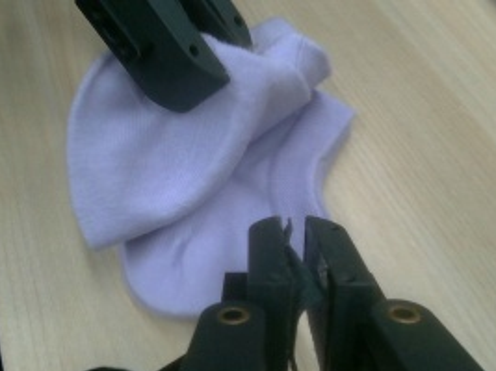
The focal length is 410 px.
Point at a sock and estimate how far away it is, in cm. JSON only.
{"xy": [179, 258], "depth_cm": 13.2}
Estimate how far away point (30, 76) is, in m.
0.177
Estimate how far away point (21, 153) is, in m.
0.162
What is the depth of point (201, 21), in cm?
11.1
